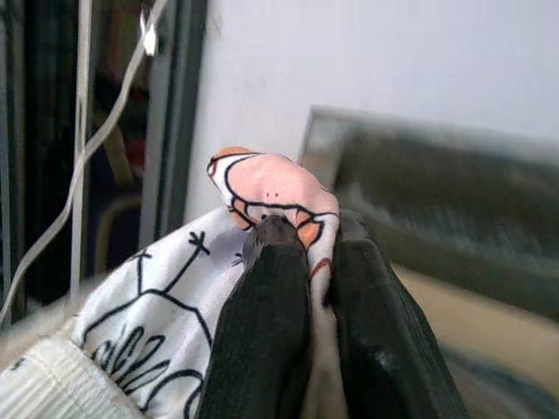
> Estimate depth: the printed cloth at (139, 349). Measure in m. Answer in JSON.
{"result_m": 0.093}
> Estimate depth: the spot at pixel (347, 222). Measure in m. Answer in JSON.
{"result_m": 0.080}
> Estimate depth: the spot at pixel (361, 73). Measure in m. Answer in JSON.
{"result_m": 0.568}
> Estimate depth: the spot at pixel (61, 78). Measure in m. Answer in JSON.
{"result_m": 1.061}
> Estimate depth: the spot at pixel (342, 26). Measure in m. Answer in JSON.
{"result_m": 0.575}
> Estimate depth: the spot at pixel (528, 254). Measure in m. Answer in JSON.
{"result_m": 0.333}
